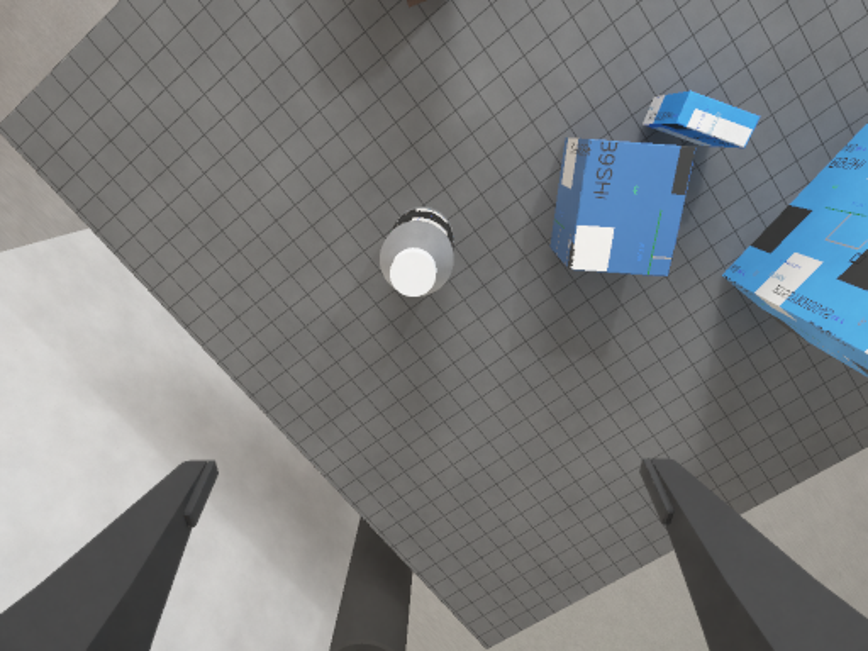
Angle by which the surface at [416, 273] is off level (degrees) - 0°
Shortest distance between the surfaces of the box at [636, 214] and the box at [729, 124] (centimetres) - 1 cm
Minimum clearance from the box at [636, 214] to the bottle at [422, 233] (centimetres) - 9 cm
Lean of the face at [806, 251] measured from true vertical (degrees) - 0°
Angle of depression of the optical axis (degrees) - 71°
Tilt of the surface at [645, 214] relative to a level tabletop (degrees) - 0°
